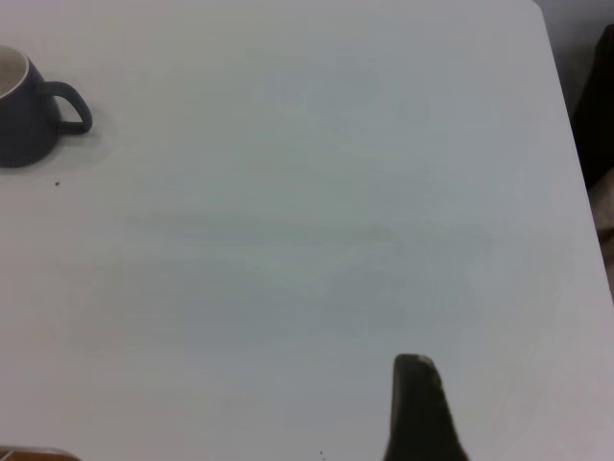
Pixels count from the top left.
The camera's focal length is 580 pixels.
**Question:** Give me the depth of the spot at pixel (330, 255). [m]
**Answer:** about 0.517 meters

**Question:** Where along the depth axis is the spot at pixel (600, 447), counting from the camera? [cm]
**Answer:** about 44.1 centimeters

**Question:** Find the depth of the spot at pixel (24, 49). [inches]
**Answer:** about 25.0 inches

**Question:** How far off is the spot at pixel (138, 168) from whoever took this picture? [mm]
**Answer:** about 561 millimeters

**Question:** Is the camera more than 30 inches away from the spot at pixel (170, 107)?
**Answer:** no

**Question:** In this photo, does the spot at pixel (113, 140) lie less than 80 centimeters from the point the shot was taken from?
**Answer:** yes

